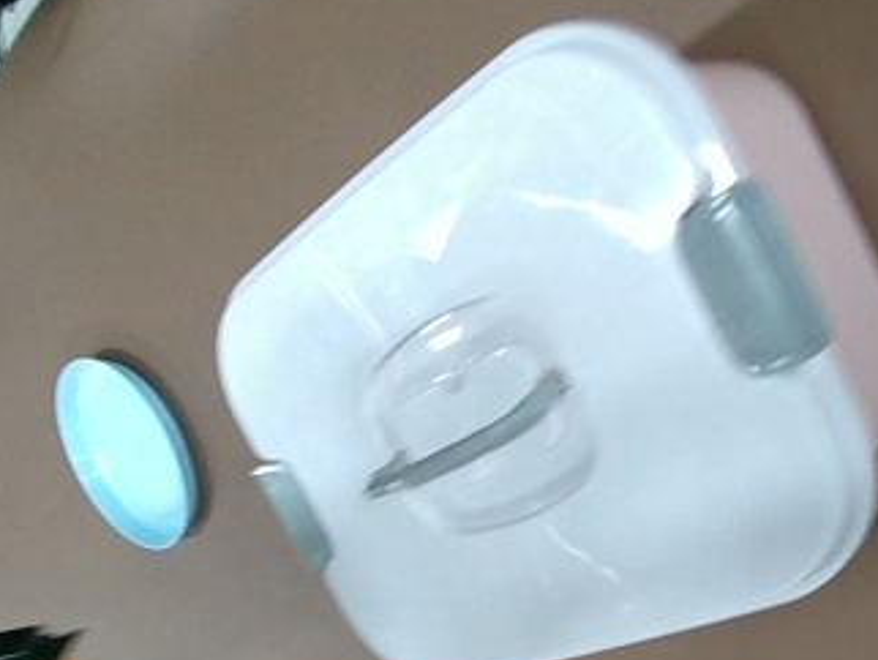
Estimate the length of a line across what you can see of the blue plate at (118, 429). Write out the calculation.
Real size ≈ 18.1 cm
Opposite edges: (82, 360), (173, 543)
Apparent size = √((173 - 82)² + (543 - 360)²) = 204 px
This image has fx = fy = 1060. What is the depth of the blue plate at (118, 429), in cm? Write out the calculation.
Depth = focal length × real size / apparent size = 1060 × 18.1 / 204 = 94.0 cm
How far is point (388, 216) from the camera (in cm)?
45.4
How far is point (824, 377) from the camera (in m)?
0.371
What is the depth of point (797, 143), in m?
0.452
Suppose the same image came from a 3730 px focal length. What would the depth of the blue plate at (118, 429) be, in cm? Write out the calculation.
Depth = focal length × real size / apparent size = 3730 × 18.1 / 204 = 330.9 cm
